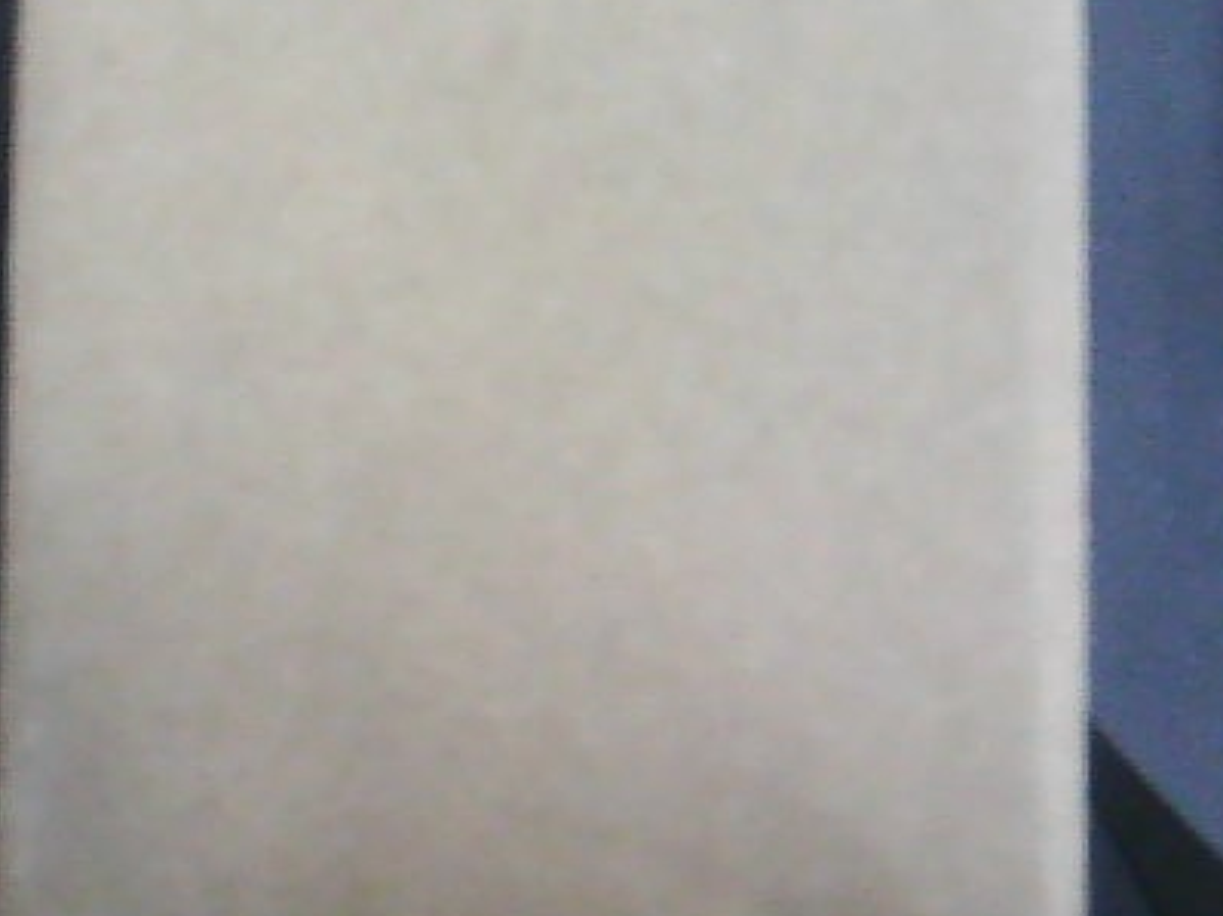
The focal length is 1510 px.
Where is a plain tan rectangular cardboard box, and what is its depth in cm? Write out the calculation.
Location: (544, 629)
Endpoints: (13, 398), (1080, 398)
Size in the image = 1080 - 13 = 1067 px
Actual size ≈ 5.4 cm
Distance from the camera = focal length × actual size / size in the image = 1510 × 5.4 / 1067 = 7.6 cm
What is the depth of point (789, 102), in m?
0.077
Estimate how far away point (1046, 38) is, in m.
0.078
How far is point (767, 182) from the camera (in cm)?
7.7
